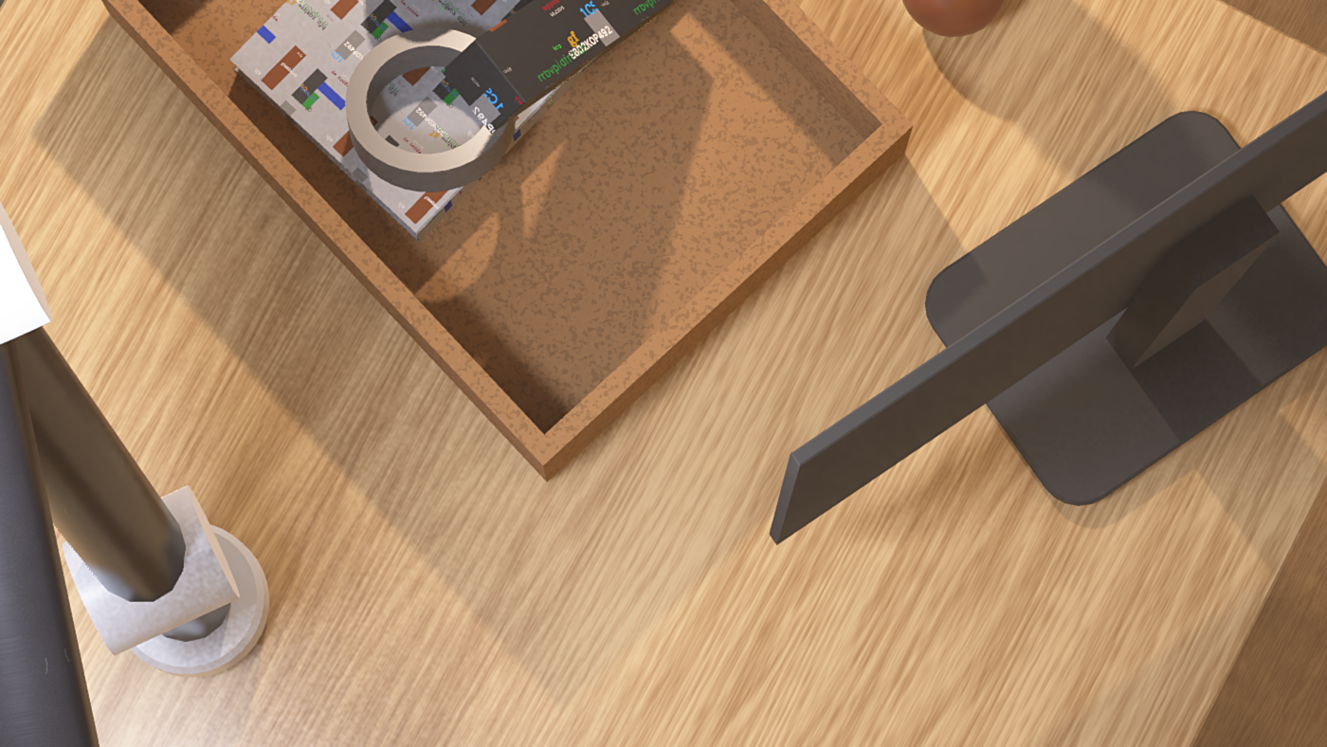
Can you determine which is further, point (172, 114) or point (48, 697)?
point (172, 114)

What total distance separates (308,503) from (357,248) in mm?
165

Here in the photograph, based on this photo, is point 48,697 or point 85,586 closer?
point 48,697

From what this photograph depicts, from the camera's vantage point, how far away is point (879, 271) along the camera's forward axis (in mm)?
2171

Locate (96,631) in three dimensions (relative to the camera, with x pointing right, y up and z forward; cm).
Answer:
(-34.2, -15.6, 213.5)

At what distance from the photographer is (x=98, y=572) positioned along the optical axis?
188.3 centimetres

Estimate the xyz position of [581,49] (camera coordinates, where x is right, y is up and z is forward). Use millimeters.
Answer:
(-48, 189, 2068)

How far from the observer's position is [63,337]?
2.164 metres

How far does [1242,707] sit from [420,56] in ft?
3.819

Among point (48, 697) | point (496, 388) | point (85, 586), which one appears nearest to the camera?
point (48, 697)

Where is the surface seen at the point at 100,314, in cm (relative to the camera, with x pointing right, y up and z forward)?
(-34.4, 3.6, 216.6)

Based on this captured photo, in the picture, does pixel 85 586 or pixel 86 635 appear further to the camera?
pixel 86 635

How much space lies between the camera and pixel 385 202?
2148 millimetres

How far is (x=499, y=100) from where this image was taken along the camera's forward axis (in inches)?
79.93

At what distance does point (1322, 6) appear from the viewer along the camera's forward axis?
3.095m

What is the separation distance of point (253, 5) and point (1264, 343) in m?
0.656

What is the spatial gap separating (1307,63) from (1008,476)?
12.60 inches

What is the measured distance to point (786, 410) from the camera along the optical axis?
2.157 m

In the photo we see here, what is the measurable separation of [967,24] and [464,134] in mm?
312

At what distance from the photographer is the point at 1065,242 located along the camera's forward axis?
7.100ft

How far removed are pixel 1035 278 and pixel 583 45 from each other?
0.318 m

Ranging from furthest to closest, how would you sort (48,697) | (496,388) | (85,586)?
(496,388) > (85,586) > (48,697)

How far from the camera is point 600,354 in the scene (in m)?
2.160
